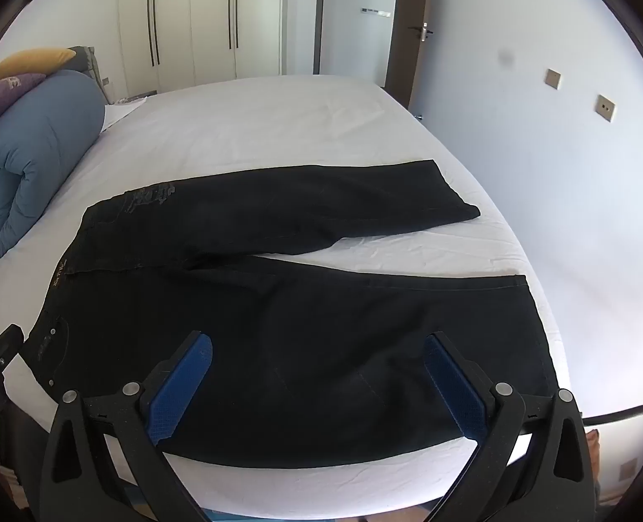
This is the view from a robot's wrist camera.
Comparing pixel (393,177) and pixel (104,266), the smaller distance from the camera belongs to pixel (104,266).
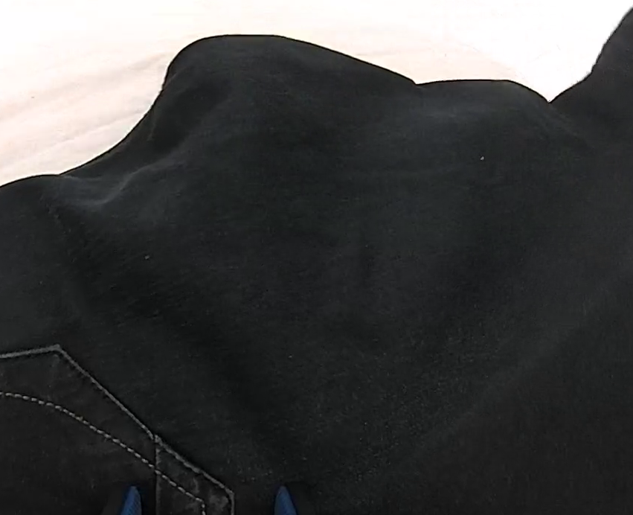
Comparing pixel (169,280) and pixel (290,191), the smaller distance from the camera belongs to pixel (169,280).
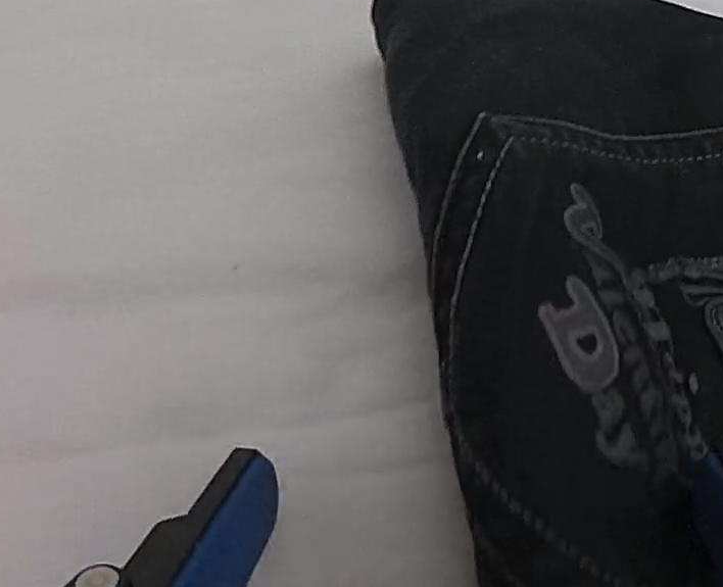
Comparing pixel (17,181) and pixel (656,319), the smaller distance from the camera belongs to pixel (656,319).
